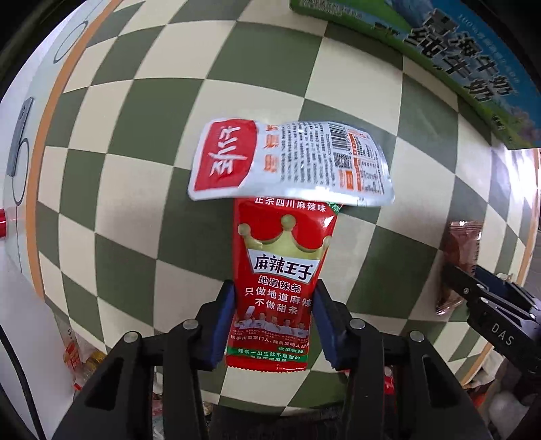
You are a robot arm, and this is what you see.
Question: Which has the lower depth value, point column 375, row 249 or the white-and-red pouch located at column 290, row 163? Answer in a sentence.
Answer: Between point column 375, row 249 and the white-and-red pouch located at column 290, row 163, the one closer to the camera is the white-and-red pouch located at column 290, row 163.

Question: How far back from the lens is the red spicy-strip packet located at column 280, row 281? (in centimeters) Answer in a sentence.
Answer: From where the picture was taken, the red spicy-strip packet located at column 280, row 281 is about 9.9 centimeters away.

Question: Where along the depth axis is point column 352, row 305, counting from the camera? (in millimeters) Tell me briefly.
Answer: Point column 352, row 305 sits 137 millimeters from the camera.

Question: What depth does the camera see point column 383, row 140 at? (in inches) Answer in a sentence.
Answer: From the lens, point column 383, row 140 is about 4.7 inches away.

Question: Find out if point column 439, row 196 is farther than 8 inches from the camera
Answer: no

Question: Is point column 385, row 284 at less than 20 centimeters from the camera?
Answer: yes

